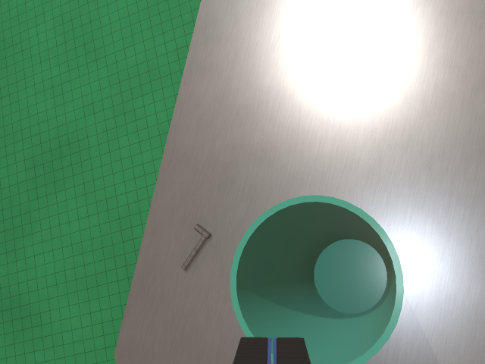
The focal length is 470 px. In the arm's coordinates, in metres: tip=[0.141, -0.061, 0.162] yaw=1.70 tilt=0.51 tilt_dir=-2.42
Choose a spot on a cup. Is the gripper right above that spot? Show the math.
Cup: at (318, 279)
Going straight down, the gripper lands at: (330, 323)
Offset right in the picture ~ -0.014 m
Offset up in the picture ~ 0.024 m
Picture right, in the arm's axes = (cos(yaw), sin(yaw)) = (cos(1.70), sin(1.70)) = (-0.129, 0.992)
Picture up, in the arm's axes = (-sin(yaw), cos(yaw)) = (-0.992, -0.129)
Move = offset right * picture right + offset up * picture up = -0.014 * (-0.129, 0.992) + 0.024 * (-0.992, -0.129) = (-0.022, -0.017) m
Target = tip + move = (0.141, -0.061) + (-0.022, -0.017) = (0.119, -0.078) m
Distance to move = sqrt((-0.022)**2 + (-0.017)**2) = 0.028 m
Lined up (within 0.02 m)? 0.028 >= 0.02, so no
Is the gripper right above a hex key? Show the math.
Hex key: at (198, 245)
Going straight down, the gripper lands at: (330, 323)
Offset right in the picture ~ -0.104 m
Offset up in the picture ~ 0.047 m
Picture right, in the arm's axes = (cos(yaw), sin(yaw)) = (cos(1.70), sin(1.70)) = (-0.129, 0.992)
Picture up, in the arm's axes = (-sin(yaw), cos(yaw)) = (-0.992, -0.129)
Move = offset right * picture right + offset up * picture up = -0.104 * (-0.129, 0.992) + 0.047 * (-0.992, -0.129) = (-0.033, -0.109) m
Target = tip + move = (0.141, -0.061) + (-0.033, -0.109) = (0.108, -0.170) m
Distance to move = sqrt((-0.033)**2 + (-0.109)**2) = 0.114 m
Lined up (within 0.02 m)? 0.114 >= 0.02, so no
